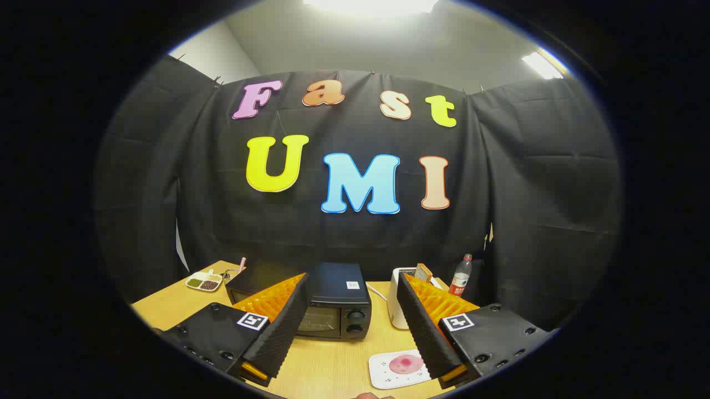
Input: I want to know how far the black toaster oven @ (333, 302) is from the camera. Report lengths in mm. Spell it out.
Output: three hundred millimetres
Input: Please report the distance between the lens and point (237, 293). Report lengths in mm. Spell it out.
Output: two hundred sixty millimetres
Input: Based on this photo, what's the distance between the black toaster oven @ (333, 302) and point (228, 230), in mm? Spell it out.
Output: six hundred sixty-seven millimetres
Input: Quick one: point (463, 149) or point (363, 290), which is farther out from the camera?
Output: point (463, 149)
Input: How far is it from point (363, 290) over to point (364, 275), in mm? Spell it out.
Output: four hundred thirty-three millimetres
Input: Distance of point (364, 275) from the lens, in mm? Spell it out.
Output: seven hundred fifty-eight millimetres
